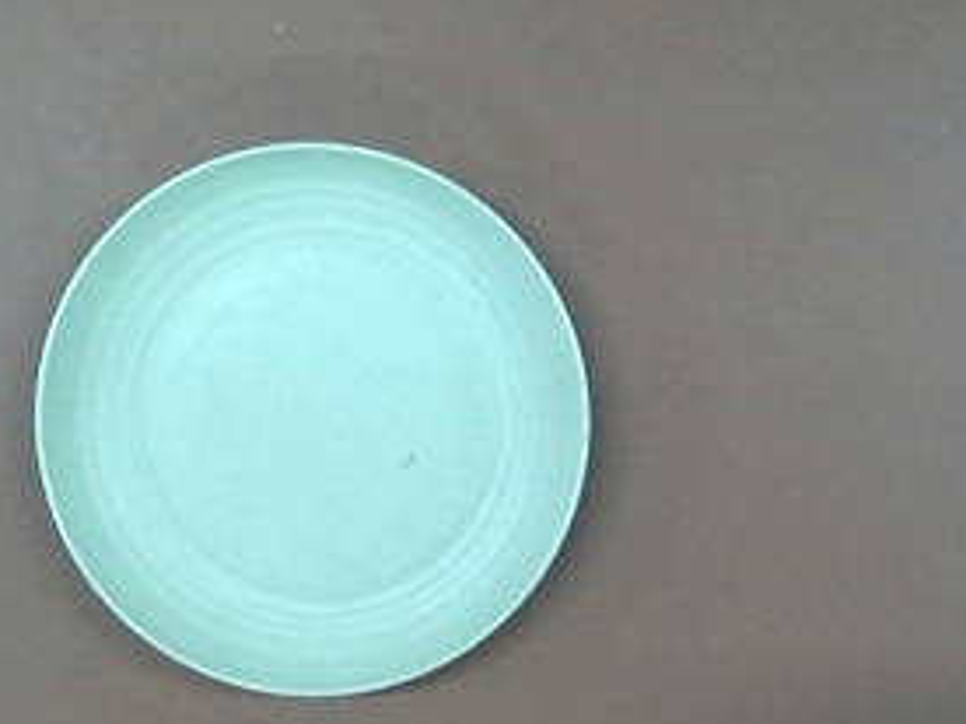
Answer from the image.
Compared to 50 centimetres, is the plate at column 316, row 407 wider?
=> No.
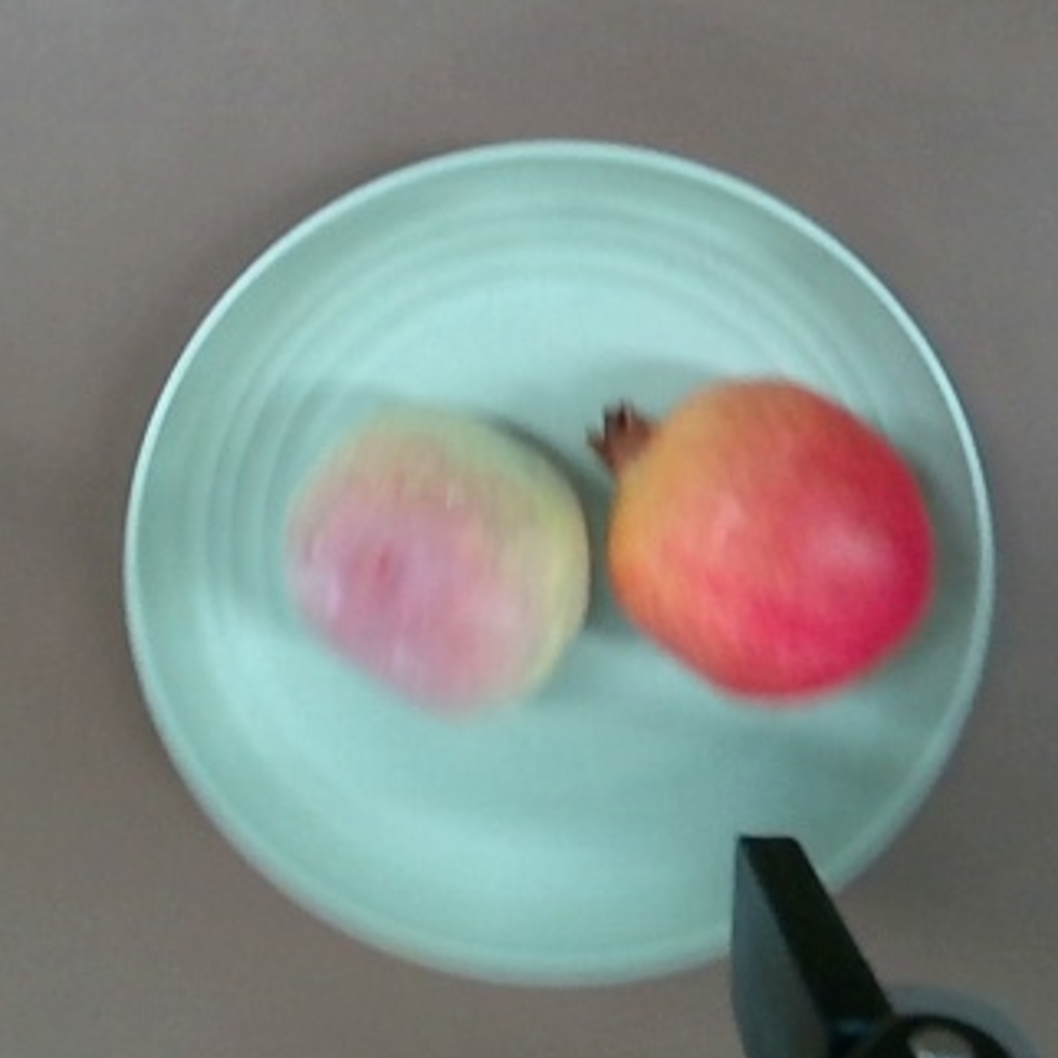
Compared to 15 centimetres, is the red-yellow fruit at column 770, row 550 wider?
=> No.
